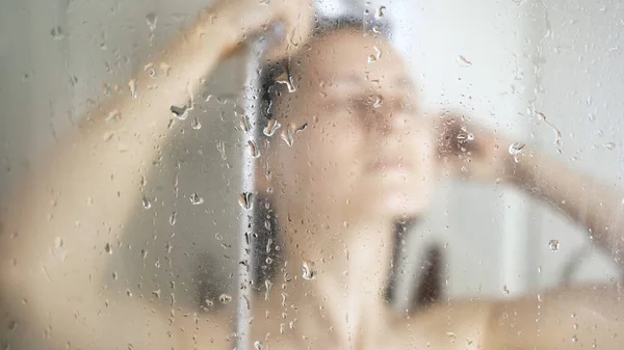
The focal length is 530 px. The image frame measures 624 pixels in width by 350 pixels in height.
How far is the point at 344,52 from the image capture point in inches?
18.7

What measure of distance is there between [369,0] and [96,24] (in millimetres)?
244

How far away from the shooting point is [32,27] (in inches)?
18.7

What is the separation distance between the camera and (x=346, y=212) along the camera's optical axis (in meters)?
0.47

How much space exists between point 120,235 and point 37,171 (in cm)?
9

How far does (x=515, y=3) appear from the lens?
50 cm

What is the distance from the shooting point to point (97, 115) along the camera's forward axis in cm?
46

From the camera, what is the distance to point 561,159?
1.67 feet

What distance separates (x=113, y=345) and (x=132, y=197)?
0.41ft

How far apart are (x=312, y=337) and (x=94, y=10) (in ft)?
1.13

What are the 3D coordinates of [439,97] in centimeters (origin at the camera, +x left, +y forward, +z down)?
(-11, 48, -7)

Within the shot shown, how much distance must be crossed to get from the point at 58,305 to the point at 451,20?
1.40ft

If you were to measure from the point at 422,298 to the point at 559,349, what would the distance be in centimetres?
14

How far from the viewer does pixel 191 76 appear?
0.47 meters

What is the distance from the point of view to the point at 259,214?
463 mm

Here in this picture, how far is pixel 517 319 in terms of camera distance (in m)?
0.48

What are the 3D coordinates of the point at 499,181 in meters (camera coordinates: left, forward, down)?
(-0.17, 0.49, 0.01)

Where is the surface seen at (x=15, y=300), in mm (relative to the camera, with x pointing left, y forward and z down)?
(255, 459, 108)
